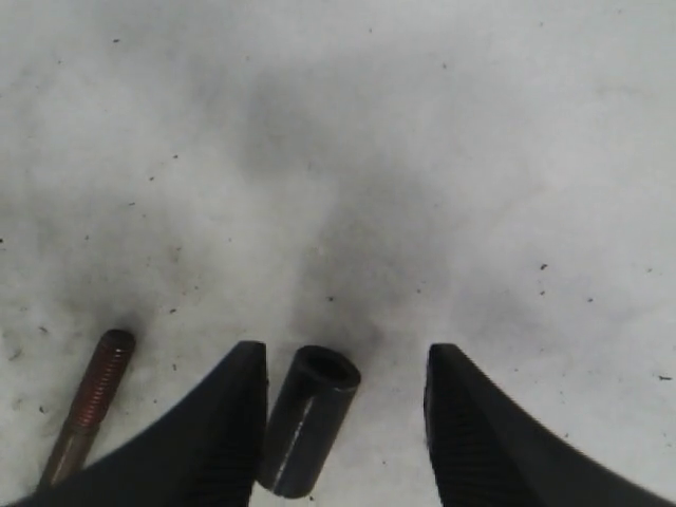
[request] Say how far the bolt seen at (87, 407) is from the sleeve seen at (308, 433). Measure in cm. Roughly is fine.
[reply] ~7 cm
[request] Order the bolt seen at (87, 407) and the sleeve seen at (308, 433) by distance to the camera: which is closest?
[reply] The sleeve is in front.
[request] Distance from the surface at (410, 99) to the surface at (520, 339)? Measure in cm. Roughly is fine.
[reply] Roughly 6 cm in a straight line.
